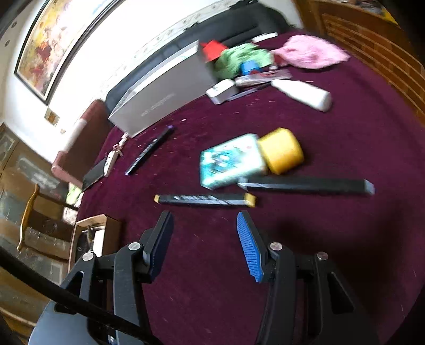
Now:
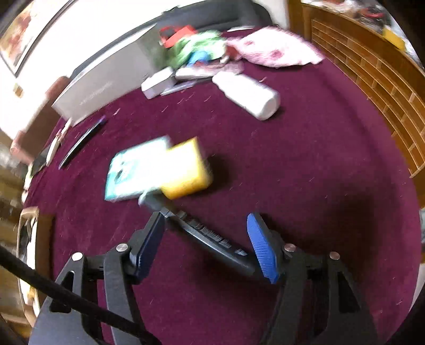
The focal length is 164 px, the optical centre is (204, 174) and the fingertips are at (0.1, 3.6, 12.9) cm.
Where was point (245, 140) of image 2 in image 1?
[315, 128]
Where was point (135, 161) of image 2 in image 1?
[232, 152]
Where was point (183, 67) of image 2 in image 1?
[240, 75]
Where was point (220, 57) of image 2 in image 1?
[268, 65]
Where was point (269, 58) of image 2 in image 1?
[310, 61]
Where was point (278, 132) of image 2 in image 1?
[338, 119]
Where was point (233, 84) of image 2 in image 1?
[293, 86]
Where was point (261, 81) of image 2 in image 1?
[308, 82]
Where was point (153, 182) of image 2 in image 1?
[257, 165]
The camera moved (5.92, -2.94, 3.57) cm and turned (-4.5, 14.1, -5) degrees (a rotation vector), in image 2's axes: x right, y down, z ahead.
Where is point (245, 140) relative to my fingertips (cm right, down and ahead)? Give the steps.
Match in image 1: (315, 128)
Lens distortion: too large to triangulate
Estimated depth ≈ 15.6 cm
Right of the camera = (x − centre x) × depth / focal length = (245 − 204) × 15.6 / 164 = 3.9 cm
Down from the camera = (y − centre y) × depth / focal length = (140 − 174) × 15.6 / 164 = -3.2 cm
From the fingertips = (right, down, depth) − fingertips = (3.9, -3.2, 15.6) − (0.1, 3.6, 12.9) = (3.8, -6.8, 2.7) cm
Is that point where the fingertips would close? no
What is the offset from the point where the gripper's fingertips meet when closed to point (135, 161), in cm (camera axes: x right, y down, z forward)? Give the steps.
Match in image 1: (232, 152)
Lens distortion: small
Without the rotation = (232, 152) rotated by (4.5, -14.1, 5) degrees = (194, 140)
Disparity in x = 194 − 135 = 59 px
Pixels from centre = 194 − 204 = -10 px
Depth = (focal length × move right − pixels from centre × move ahead) / disparity = (164 × 5.92 − (-10) × 3.57) / 59 = (970.88 − (-35.7)) / 59 = 1006.58 / 59 = 17.1 cm
Right of the camera ≈ -7.6 cm
Down from the camera ≈ -1.4 cm
From the fingertips = (right, down, depth) − fingertips = (-7.6, -1.4, 17.1) − (0.1, 3.6, 12.9) = (-7.7, -5.0, 4.2) cm
Is that point where the fingertips would close? no
